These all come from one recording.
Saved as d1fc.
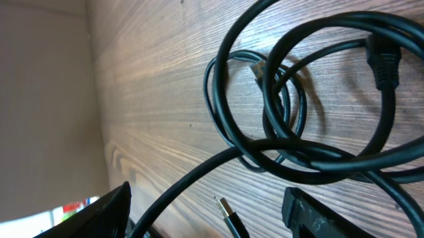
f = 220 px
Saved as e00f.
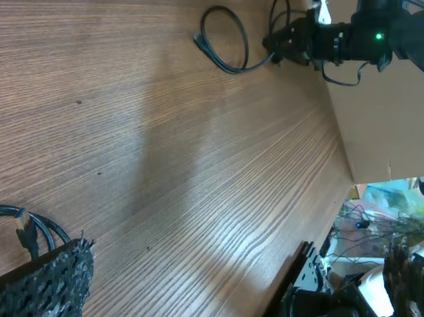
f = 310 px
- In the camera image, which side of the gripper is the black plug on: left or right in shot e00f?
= left
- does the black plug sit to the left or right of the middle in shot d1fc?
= right
